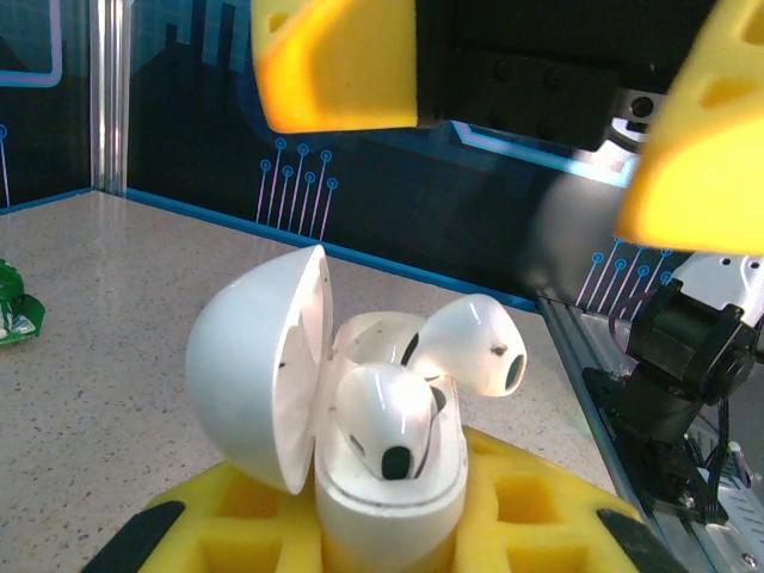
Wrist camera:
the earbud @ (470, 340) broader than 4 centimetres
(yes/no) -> No
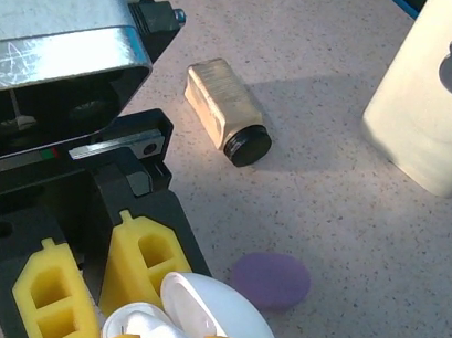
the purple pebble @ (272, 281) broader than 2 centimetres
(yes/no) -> Yes
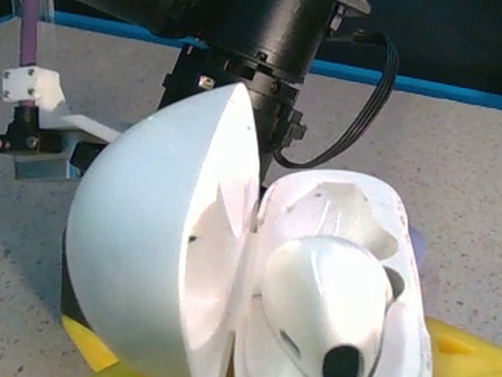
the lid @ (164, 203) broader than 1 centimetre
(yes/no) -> Yes
